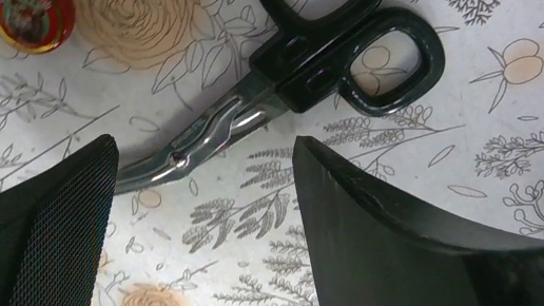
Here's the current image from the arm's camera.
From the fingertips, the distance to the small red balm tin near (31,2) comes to 3 inches.
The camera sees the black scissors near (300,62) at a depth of 5 inches.
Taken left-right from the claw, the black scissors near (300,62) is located 1 inch right.
